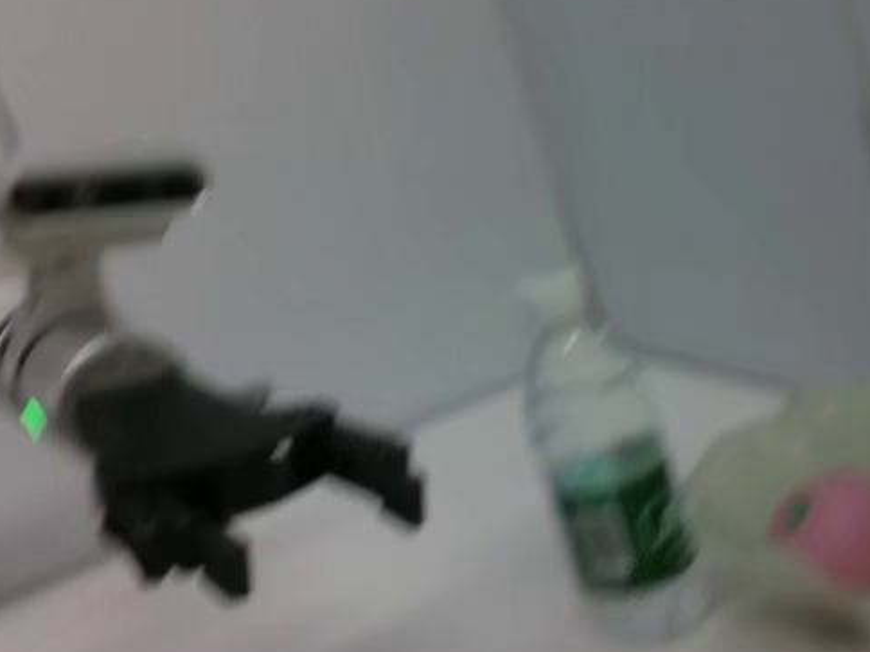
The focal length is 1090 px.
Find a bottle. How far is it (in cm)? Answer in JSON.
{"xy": [597, 433], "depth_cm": 48.3}
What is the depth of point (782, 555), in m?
0.438
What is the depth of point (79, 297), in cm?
49.6
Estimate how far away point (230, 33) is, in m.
0.838
